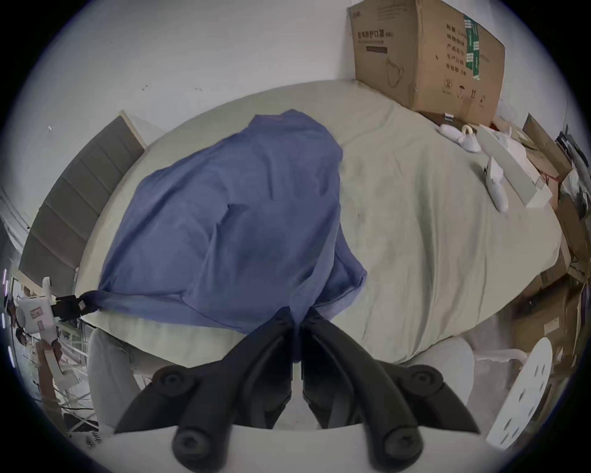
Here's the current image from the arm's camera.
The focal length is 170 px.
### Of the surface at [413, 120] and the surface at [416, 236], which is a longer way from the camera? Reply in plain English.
the surface at [413, 120]

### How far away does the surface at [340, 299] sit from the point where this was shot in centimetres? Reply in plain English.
It's about 16.9 cm away.

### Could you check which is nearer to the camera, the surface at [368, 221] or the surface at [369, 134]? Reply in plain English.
The surface at [368, 221] is in front.

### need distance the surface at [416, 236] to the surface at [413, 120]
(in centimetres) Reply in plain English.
approx 42.5 cm

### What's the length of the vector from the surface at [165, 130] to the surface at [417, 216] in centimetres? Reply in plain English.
About 143.7 cm apart.

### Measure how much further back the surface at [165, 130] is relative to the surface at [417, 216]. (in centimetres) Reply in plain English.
Estimated 63.7 cm.

